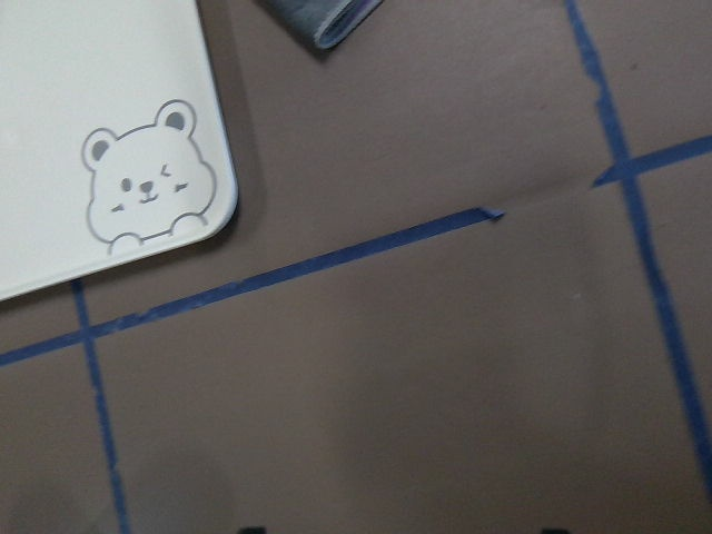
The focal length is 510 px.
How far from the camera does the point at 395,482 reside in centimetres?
33.7

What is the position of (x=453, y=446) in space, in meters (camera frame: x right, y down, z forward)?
(0.061, 0.116, 0.328)

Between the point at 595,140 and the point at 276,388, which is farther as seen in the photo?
the point at 276,388

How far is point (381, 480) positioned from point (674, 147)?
0.274m

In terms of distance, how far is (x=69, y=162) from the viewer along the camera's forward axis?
1.333 feet

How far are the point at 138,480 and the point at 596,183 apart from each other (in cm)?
38.0

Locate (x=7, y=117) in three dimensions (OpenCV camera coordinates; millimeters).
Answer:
(-290, -123, 424)

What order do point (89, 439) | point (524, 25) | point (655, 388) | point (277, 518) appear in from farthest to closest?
point (89, 439), point (277, 518), point (524, 25), point (655, 388)

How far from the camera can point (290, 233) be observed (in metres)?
0.360

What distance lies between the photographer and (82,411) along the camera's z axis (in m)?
0.398

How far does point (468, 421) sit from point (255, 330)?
15.7 cm

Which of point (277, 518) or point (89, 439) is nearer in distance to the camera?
point (277, 518)

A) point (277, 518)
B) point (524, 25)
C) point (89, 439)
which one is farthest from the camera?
point (89, 439)

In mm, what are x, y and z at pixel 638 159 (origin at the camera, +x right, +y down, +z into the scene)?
(168, -63, 307)

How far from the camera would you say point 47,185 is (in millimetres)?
411

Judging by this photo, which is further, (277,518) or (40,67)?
(40,67)

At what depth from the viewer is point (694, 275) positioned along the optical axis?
0.298 metres

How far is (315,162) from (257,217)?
0.057 metres

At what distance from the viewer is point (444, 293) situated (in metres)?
0.333

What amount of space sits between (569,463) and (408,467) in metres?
0.098

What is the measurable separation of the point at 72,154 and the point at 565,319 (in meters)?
0.383

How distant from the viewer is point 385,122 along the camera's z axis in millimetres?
346

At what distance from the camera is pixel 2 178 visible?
42.3 cm
